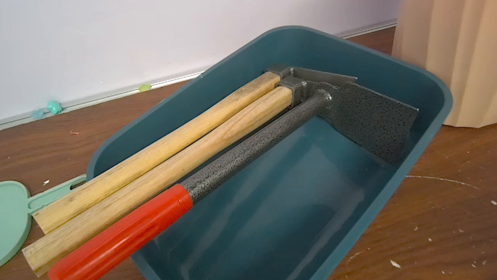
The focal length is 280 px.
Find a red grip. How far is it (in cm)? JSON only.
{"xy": [83, 267], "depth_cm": 19.4}
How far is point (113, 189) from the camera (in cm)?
25.9
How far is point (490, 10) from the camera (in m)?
0.25
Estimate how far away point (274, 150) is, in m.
0.36
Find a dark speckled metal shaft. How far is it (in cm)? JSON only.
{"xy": [200, 185], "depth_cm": 24.7}
